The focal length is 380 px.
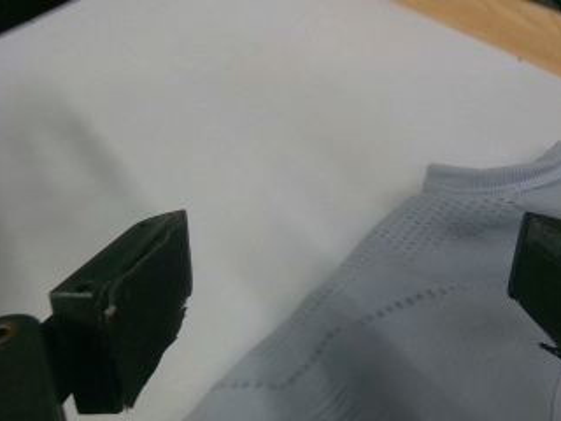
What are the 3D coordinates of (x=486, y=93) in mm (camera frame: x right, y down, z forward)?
(142, -80, 250)

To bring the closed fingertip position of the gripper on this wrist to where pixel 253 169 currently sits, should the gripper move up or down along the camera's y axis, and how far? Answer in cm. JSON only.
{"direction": "up", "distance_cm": 3.3}

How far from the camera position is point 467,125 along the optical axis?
0.239 metres

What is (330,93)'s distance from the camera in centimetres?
27.8

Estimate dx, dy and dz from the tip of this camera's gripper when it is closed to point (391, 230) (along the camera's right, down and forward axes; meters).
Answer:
(0.039, 0.004, 0.081)

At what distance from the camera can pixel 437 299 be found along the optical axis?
16.8cm

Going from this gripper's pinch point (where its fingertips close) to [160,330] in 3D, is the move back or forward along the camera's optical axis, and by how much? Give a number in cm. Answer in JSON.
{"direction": "back", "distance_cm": 3.3}

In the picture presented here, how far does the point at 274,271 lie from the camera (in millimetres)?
212

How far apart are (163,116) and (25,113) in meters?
0.127

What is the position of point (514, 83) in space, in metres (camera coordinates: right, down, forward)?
(0.162, -0.088, 0.250)

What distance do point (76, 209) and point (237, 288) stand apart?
13.1 centimetres

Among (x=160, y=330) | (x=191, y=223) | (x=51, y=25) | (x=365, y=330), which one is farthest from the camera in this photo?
(x=51, y=25)

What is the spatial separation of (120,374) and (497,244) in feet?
0.569

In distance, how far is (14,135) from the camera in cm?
31.6

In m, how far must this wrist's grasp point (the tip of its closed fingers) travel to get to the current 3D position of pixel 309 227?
0.111

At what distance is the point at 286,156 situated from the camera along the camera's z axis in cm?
25.3

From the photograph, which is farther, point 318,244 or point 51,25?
point 51,25

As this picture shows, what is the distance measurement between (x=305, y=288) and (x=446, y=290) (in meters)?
0.071

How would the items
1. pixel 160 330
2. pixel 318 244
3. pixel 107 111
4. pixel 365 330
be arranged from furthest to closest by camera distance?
1. pixel 107 111
2. pixel 318 244
3. pixel 365 330
4. pixel 160 330

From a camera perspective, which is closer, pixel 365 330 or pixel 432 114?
pixel 365 330

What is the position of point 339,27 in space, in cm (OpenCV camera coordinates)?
(5.0, -15.5, 31.8)

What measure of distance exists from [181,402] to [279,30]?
0.290m

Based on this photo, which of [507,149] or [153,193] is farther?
[153,193]

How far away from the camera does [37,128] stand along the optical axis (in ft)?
1.039

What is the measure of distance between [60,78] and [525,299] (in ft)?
1.276

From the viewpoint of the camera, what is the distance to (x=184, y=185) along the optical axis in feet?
0.843

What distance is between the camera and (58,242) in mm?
252
